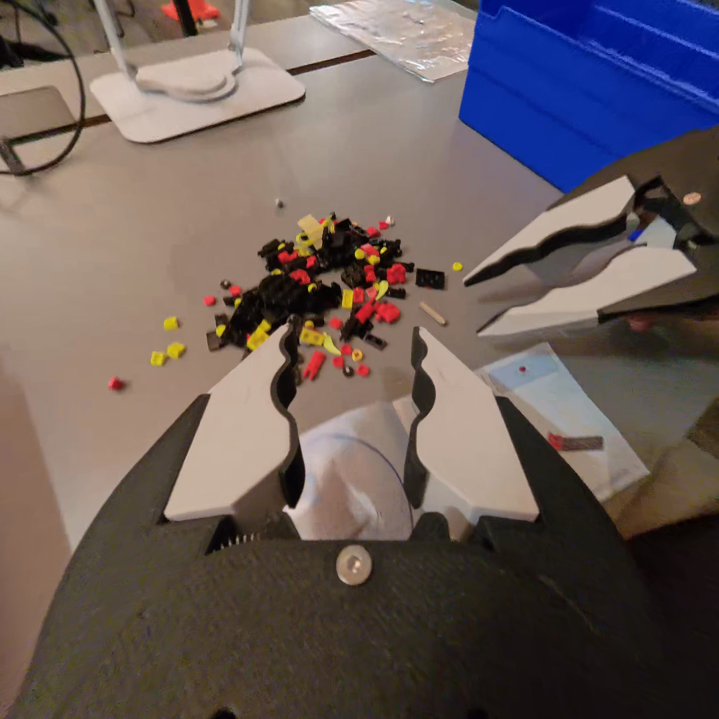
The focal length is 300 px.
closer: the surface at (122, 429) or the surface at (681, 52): surface at (122, 429)
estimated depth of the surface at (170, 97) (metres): 0.36
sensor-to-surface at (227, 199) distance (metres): 0.29
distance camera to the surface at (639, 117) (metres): 0.24
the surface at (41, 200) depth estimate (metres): 0.28
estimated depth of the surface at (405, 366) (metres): 0.22
